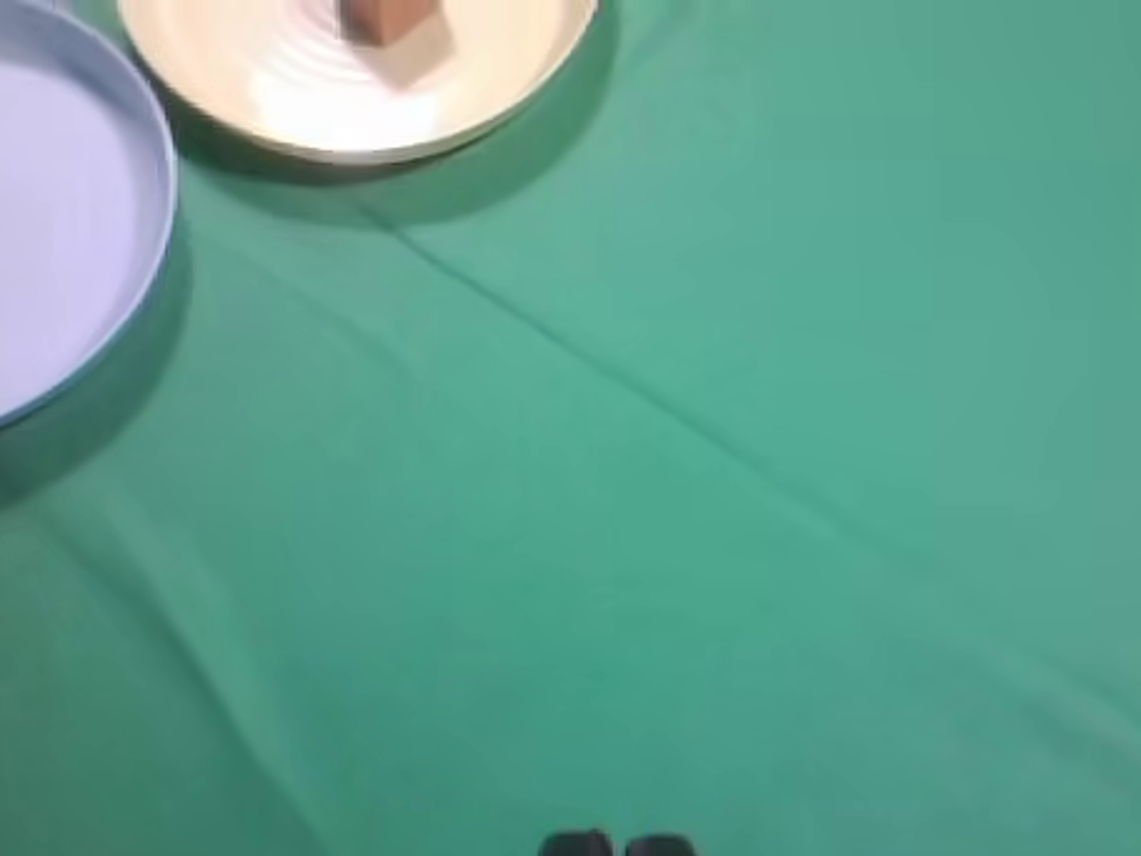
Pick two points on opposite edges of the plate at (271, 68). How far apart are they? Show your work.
Physical size ≈ 14.3 cm
Edge pixels: (163, 82), (546, 82)
Size in the image = 546 - 163 = 383 px
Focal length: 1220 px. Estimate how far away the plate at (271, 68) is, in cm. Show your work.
Distance from the camera = focal length * physical size / size in the image = 1220 * 14.3 / 383 = 45.6 cm
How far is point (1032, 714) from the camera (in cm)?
43.2
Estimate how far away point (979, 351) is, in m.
0.472
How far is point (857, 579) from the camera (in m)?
0.443
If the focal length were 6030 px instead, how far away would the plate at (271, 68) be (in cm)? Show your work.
Distance from the camera = focal length * physical size / size in the image = 6030 * 14.3 / 383 = 225.1 cm
